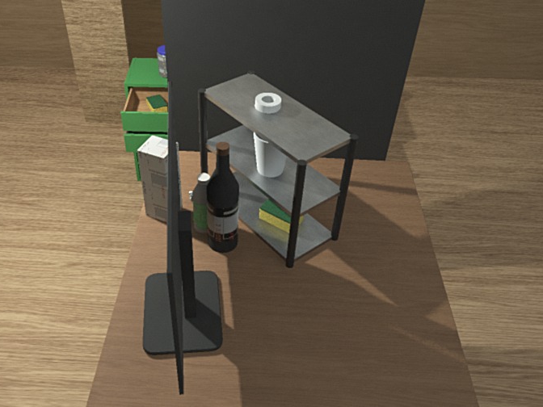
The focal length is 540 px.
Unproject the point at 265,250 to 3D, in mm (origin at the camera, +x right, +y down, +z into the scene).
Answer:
(-16, 119, 1363)

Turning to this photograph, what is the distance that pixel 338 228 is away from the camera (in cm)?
137.8

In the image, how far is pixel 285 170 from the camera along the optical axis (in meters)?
1.345

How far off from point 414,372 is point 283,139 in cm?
55.7

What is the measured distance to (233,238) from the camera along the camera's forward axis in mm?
1333

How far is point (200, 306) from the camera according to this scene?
1209 mm

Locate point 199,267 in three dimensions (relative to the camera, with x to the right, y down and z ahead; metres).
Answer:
(-0.173, 0.156, 1.307)

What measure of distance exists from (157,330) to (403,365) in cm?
52.1

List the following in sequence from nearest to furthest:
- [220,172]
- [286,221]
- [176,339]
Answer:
[176,339], [220,172], [286,221]

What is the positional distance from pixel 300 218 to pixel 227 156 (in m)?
0.320

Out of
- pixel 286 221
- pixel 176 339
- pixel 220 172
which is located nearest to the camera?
pixel 176 339

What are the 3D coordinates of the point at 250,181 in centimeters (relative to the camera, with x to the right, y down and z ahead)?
(-5.0, -5.4, 131.2)

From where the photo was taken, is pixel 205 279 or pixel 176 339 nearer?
pixel 176 339

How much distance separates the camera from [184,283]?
3.619 ft

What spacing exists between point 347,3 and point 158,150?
764 millimetres

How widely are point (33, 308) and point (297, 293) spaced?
4.678 feet

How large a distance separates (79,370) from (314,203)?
1280 millimetres

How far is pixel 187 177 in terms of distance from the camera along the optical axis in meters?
1.561

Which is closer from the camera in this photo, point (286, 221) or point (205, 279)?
point (205, 279)

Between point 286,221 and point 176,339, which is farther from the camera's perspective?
point 286,221

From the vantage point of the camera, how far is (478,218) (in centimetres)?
279.0

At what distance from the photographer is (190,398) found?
1054 mm

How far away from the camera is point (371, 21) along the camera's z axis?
1670 millimetres
